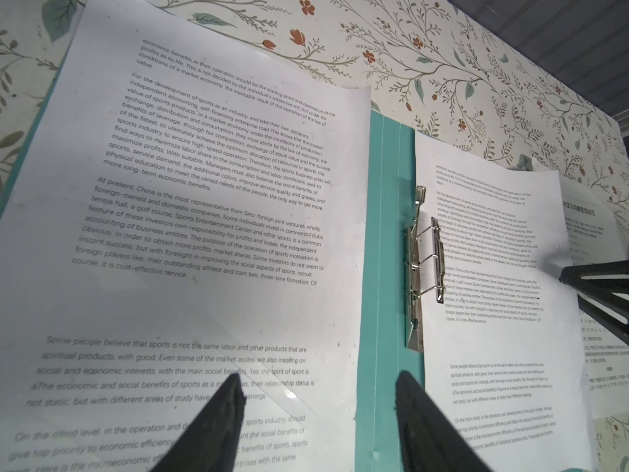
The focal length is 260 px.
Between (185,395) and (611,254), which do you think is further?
(611,254)

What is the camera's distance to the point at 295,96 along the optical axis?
0.733 feet

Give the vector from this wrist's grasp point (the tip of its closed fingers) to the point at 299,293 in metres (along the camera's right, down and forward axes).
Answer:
(-0.011, -0.013, 0.093)

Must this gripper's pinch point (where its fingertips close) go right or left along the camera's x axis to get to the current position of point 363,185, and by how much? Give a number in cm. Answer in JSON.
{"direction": "right", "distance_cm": 4.0}

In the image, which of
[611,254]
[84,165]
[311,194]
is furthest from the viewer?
[611,254]

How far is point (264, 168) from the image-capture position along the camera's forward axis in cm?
19.9

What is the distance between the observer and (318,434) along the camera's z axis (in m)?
0.171

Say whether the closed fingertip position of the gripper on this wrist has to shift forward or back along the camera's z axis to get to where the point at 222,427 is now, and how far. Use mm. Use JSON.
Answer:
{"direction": "back", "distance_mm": 20}

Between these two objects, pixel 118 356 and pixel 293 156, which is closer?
pixel 118 356

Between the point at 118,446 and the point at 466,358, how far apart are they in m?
0.253

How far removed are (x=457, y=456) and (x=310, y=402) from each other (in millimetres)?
131

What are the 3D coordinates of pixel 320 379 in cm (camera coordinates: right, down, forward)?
(0.5, 9.1, 18.0)

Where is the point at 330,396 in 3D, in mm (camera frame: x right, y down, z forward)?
(11, 101, 180)

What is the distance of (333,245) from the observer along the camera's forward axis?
20.5 centimetres

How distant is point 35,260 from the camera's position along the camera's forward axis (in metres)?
0.136

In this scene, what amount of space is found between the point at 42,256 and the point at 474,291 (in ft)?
1.055

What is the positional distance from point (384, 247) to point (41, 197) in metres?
0.224

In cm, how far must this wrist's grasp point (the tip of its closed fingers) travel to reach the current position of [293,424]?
9.5

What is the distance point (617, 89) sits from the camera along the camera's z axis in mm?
535

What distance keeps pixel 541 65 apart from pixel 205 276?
68.7 cm

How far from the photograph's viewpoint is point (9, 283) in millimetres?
130

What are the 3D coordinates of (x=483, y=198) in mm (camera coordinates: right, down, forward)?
(189, -40, 293)

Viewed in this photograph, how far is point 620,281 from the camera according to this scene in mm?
263

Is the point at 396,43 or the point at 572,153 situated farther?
the point at 572,153

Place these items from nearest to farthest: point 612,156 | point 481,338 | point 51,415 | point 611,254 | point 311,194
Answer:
point 51,415 → point 311,194 → point 481,338 → point 611,254 → point 612,156

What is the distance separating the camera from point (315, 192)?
0.211 metres

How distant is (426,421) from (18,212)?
20.1 cm
